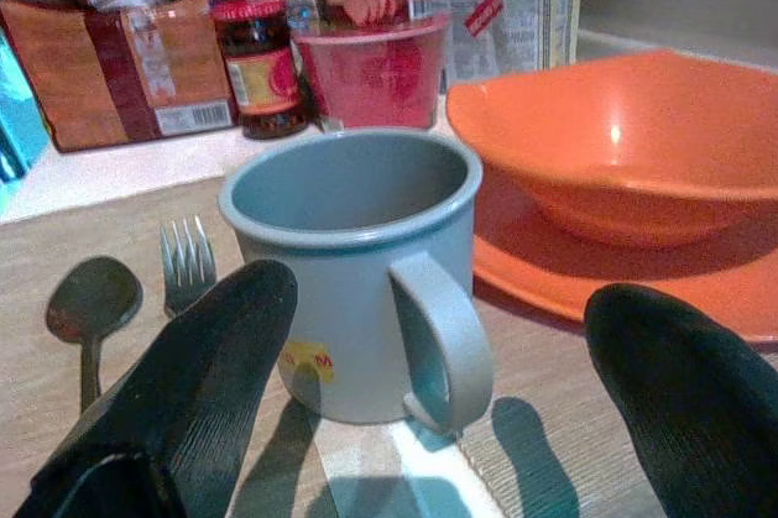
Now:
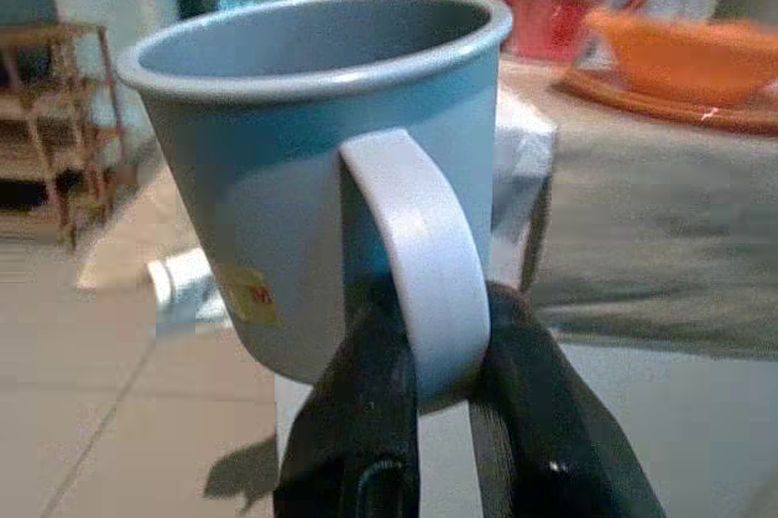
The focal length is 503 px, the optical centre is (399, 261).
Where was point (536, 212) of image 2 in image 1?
out of view
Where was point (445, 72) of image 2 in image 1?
moved
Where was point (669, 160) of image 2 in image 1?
hidden
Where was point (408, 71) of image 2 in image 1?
moved
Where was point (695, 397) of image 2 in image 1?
out of view
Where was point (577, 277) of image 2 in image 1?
out of view
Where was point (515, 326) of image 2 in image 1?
on the gripper
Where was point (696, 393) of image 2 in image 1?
out of view
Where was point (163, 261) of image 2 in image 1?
out of view
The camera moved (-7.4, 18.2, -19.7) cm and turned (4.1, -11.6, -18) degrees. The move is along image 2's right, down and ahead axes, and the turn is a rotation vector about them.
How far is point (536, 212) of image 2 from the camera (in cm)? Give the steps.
Same point in image 1: out of view, so can't triangulate
Estimated depth ≈ 36.6 cm
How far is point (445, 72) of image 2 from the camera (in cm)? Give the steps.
Same point in image 1: it moved, so can't triangulate
Estimated depth ≈ 9.1 cm
